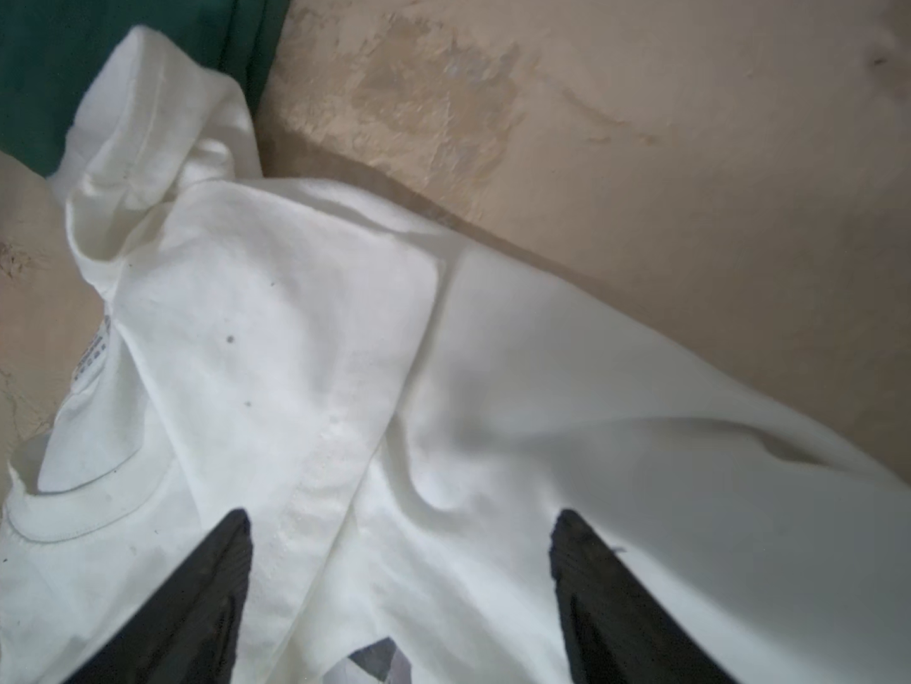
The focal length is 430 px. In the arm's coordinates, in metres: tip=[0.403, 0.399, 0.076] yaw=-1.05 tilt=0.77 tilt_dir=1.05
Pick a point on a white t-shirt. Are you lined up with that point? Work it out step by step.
White t-shirt: pixel (525, 385)
Going straight down, the gripper lands at: (460, 496)
Error right in the picture ≈ 0.020 m
Error up in the picture ≈ 0.031 m
Picture right, in the arm's axes = (cos(yaw), sin(yaw)) = (cos(-1.05), sin(-1.05)) = (0.498, -0.867)
Picture up, in the arm's axes = (-sin(yaw), cos(yaw)) = (0.867, 0.498)
Move = error right × picture right + error up × picture up = 0.020 × (0.498, -0.867) + 0.031 × (0.867, 0.498) = (0.037, -0.002) m
New position = tip + move = (0.403, 0.399) + (0.037, -0.002) = (0.440, 0.397) m
Length of the move = √(0.037² + (-0.002)²) = 0.037 m
Lined up (within 0.02 m)? 0.037 ≥ 0.02, so no
